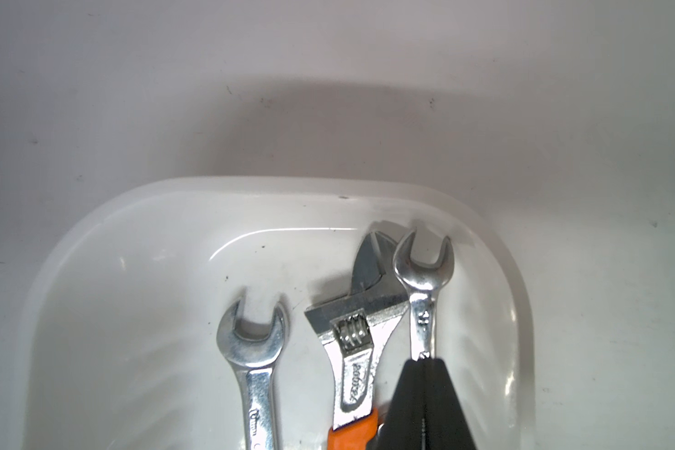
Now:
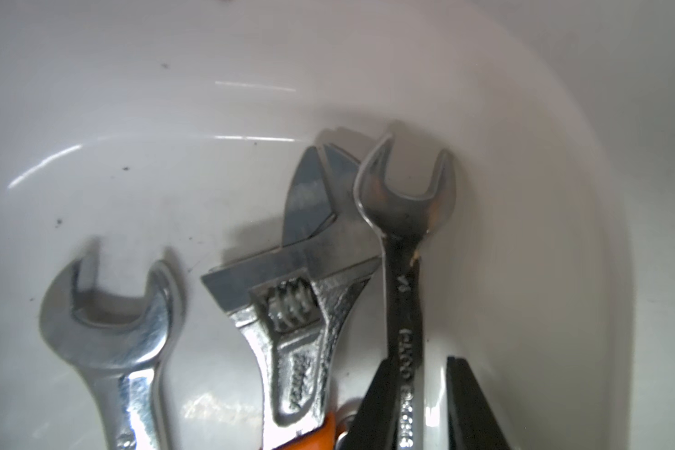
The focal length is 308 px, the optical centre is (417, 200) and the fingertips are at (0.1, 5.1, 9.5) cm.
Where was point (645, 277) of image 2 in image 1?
[605, 322]
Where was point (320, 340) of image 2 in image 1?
[370, 356]
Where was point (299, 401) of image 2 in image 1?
[356, 396]
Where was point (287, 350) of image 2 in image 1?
[350, 361]
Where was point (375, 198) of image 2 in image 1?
[405, 266]
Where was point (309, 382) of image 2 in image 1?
[362, 383]
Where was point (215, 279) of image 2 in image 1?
[311, 313]
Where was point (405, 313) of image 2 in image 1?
[423, 340]
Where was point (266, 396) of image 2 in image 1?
[336, 391]
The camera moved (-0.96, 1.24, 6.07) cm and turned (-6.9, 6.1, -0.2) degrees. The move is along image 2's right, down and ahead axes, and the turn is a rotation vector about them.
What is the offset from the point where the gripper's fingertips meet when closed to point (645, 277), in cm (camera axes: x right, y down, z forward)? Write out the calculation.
In image 1: (605, 322)
Lens distortion: small
With the camera's turn undone = (605, 322) rotated by (6.9, -6.1, 0.2) degrees = (556, 276)
Disparity in x = 556 - 645 = -89 px
Pixels from centre = 556 - 417 = 139 px
Depth = (focal length * move right - pixels from centre * move ahead) / disparity = (308 * (-0.96) - 139 * 6.07) / (-89) = (-295.68 - 843.73) / (-89) = -1139.41 / (-89) = 12.8 cm
Right of the camera ~ 9.5 cm
Down from the camera ~ 3.0 cm
From the fingertips = (right, down, depth) - fingertips = (9.5, 3.0, 12.8) - (0.1, 5.1, 9.5) = (9.4, -2.1, 3.3) cm
Would the fingertips close on that exact spot? no
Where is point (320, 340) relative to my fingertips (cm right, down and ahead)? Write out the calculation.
In image 1: (370, 356)
Lens distortion: small, but non-square pixels can throw off triangulation
Depth by eye ~ 9.8 cm
Right of the camera ~ -3.1 cm
Down from the camera ~ 4.2 cm
From the fingertips = (right, down, depth) - fingertips = (-3.1, 4.2, 9.8) - (0.1, 5.1, 9.5) = (-3.2, -0.9, 0.3) cm
Would the fingertips close on that exact spot? maybe
